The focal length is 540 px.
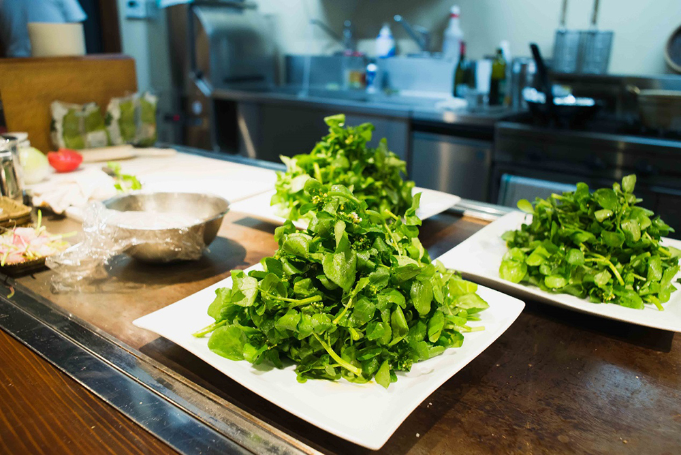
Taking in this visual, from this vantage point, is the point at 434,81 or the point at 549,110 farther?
the point at 434,81

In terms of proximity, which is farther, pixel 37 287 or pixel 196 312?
pixel 37 287

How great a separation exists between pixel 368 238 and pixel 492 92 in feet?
9.44

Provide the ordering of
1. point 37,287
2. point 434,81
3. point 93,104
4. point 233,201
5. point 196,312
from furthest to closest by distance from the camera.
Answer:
point 434,81
point 93,104
point 233,201
point 37,287
point 196,312

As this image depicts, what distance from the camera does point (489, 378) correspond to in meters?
0.74

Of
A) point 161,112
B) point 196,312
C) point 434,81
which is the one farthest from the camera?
point 161,112

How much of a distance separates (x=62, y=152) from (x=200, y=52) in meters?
2.69

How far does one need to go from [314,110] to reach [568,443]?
3198 millimetres

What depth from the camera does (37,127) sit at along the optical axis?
2014mm

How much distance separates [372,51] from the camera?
169 inches

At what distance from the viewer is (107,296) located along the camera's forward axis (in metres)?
0.96

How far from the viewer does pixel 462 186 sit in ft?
10.1

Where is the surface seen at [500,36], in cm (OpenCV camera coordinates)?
(106, -126, 358)

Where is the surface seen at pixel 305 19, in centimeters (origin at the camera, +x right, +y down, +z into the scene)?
(-30, -176, 460)

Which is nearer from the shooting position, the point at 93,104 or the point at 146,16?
the point at 93,104

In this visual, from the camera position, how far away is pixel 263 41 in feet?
14.7

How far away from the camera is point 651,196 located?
248cm

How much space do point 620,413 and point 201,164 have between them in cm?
151

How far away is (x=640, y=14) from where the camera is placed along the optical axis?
3082 mm

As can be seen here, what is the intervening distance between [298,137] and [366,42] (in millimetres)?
1121

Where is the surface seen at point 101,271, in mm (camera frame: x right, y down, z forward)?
(-458, 84, 1041)

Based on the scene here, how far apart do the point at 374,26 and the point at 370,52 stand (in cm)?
19

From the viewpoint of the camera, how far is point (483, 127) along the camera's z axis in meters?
2.94
